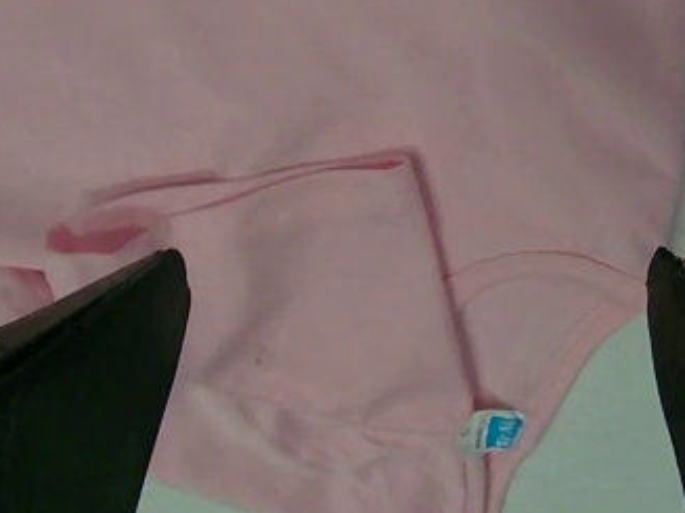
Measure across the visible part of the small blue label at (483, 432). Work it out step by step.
True span ≈ 2.5 cm
Edge pixels: (463, 432), (522, 432)
Span in pixels = 522 - 463 = 59 px
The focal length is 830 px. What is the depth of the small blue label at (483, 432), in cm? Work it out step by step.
Distance = focal length * true span / span in pixels = 830 * 2.5 / 59 = 35.2 cm
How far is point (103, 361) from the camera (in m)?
0.113
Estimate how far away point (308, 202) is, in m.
0.311
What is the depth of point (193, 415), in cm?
37.5
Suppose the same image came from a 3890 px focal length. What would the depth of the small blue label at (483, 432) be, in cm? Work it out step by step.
Distance = focal length * true span / span in pixels = 3890 * 2.5 / 59 = 164.8 cm
